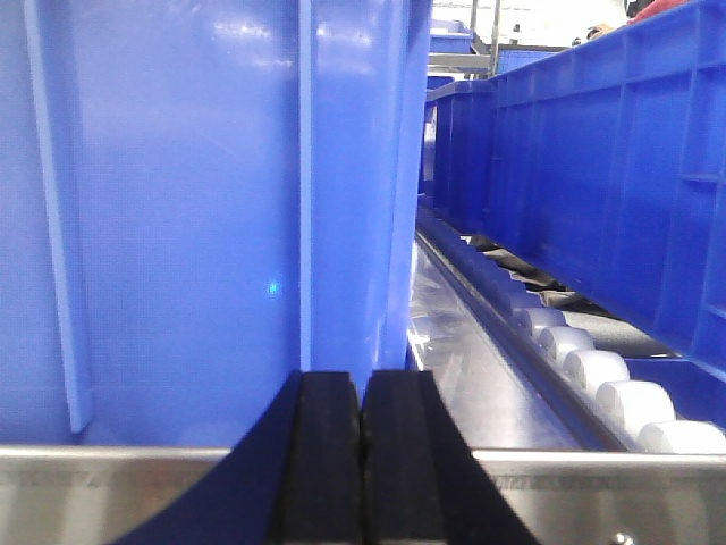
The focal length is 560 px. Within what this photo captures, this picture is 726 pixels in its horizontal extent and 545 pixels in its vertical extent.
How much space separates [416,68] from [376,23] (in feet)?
0.080

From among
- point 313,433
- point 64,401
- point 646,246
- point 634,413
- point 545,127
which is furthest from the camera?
point 545,127

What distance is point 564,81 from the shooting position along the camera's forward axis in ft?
1.326

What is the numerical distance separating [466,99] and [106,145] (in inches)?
20.14

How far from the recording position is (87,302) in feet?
0.625

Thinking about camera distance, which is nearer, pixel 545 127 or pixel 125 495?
pixel 125 495

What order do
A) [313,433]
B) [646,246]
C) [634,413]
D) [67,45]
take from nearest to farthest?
[313,433] → [67,45] → [634,413] → [646,246]

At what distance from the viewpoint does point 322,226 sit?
18.7 cm

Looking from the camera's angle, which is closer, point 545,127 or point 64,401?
point 64,401

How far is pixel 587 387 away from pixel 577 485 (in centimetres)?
8.5

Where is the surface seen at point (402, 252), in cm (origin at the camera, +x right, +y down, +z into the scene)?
(1.9, 0.2, 20.5)

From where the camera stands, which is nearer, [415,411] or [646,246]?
[415,411]

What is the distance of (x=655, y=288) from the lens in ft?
0.981

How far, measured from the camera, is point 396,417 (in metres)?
0.092

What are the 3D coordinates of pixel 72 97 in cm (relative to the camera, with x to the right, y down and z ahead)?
(-8.3, -4.5, 16.9)

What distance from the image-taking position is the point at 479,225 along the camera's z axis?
2.016 feet

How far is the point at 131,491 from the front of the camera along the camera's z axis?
0.190 meters

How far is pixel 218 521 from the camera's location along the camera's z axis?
0.067 m

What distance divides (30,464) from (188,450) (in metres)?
0.051

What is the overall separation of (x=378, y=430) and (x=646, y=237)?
27.0 cm

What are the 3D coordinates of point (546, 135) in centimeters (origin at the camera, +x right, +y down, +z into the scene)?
(15.3, -8.7, 43.9)

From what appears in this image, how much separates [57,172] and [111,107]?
0.026 meters

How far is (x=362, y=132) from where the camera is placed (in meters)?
0.179
